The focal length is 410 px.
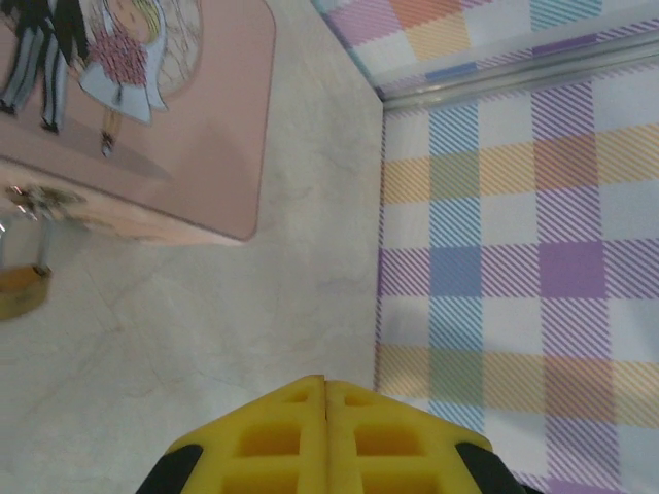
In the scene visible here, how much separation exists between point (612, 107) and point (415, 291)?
0.429 meters

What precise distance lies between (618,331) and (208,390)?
1.893 ft

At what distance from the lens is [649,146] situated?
0.601 meters

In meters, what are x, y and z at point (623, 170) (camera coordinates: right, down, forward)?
(0.459, -0.120, 0.612)

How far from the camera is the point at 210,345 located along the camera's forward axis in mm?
345

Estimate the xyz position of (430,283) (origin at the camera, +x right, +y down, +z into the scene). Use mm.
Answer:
(191, 62, 719)

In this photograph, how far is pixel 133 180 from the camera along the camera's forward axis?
0.188m

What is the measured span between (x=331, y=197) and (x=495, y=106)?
1.265 feet

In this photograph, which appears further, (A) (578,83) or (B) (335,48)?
(A) (578,83)

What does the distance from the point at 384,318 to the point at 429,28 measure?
1.599ft

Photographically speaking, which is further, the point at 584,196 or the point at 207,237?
the point at 584,196

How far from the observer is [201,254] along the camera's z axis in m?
0.339

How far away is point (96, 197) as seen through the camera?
0.174 m

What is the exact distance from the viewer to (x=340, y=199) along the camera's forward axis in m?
0.581

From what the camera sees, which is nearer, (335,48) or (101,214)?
(101,214)

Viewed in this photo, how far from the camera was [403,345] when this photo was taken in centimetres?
72.1

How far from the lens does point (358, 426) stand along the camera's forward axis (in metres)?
0.070

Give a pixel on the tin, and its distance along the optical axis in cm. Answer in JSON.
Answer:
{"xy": [197, 124], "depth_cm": 22.5}
